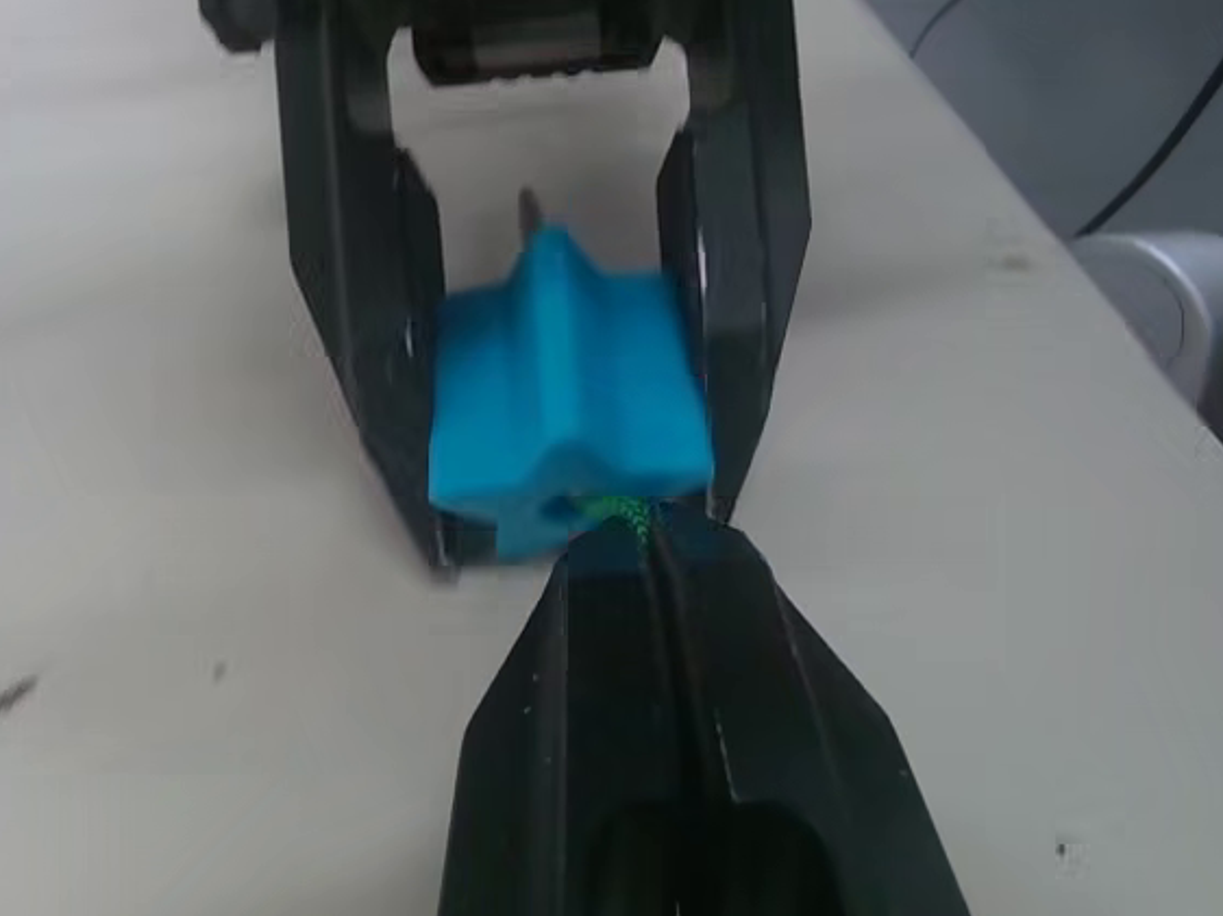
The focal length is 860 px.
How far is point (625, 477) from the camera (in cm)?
9.2
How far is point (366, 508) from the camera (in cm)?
11.5
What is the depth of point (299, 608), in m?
0.106
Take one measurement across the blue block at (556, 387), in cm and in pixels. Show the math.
True size: about 3.1 cm
Opposite edges: (433, 421), (685, 353)
Size in pixels = sqrt((685 - 433)^2 + (421 - 353)^2) = 261 px
